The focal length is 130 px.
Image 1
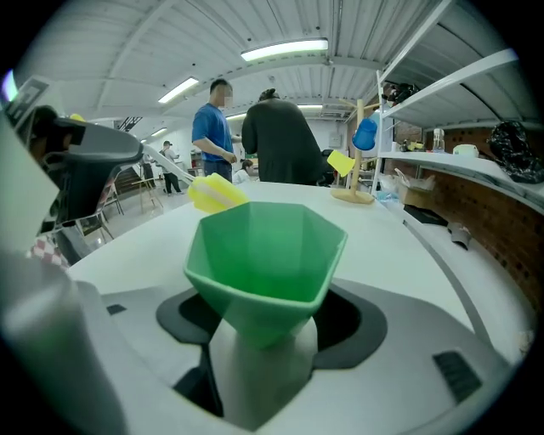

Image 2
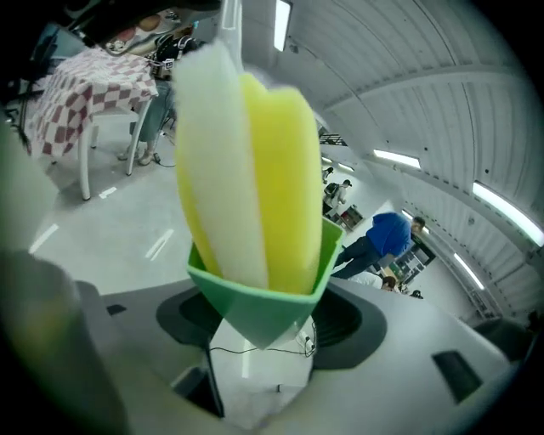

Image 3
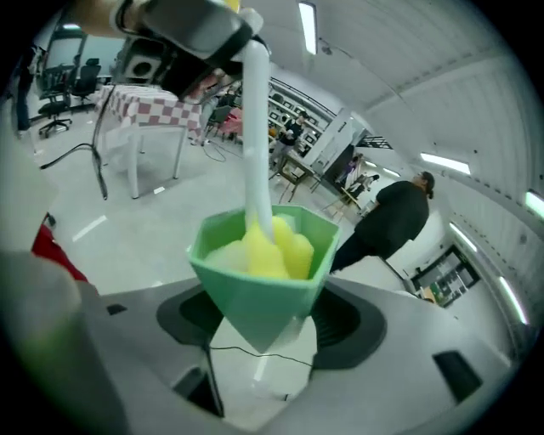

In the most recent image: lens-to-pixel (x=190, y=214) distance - 107.4 cm
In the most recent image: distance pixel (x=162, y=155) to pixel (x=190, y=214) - 121.6 cm
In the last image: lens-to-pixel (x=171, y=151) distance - 156.9 cm
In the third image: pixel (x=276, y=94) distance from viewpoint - 257.3 cm
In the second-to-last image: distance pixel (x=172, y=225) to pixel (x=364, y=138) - 440.2 cm
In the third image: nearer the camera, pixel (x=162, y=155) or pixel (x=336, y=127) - Pixel (x=162, y=155)
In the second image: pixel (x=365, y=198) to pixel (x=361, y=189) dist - 47.5 cm
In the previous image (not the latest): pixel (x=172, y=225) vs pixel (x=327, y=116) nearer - Pixel (x=172, y=225)
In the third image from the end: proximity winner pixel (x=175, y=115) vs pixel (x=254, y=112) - Pixel (x=254, y=112)
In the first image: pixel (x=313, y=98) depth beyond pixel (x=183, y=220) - 277.6 cm
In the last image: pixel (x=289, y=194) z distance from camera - 249.2 cm
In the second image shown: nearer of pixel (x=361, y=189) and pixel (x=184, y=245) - Pixel (x=184, y=245)
